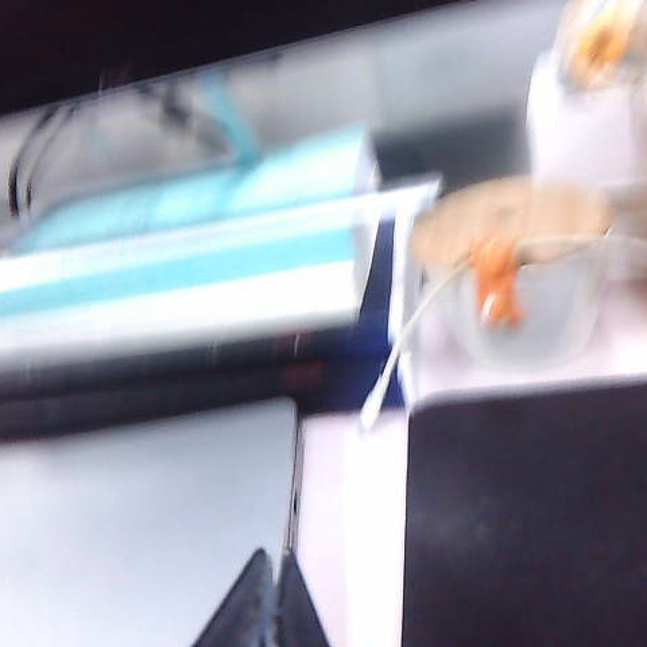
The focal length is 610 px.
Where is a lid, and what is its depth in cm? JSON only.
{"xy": [522, 208], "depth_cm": 33.3}
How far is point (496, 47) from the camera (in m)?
0.487
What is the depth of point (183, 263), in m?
0.358
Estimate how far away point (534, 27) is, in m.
0.477
